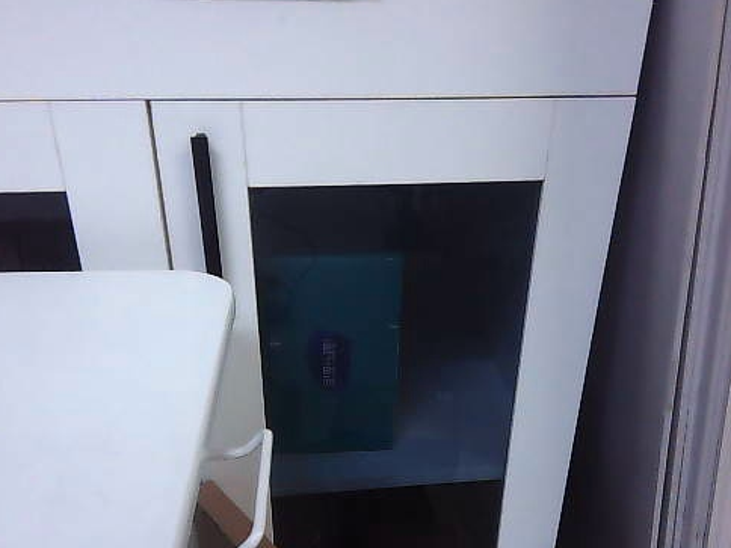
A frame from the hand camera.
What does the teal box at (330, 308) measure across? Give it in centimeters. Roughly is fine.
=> ~13 cm
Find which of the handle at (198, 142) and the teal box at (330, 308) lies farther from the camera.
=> the teal box
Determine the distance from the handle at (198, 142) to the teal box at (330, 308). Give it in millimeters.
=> ~193 mm
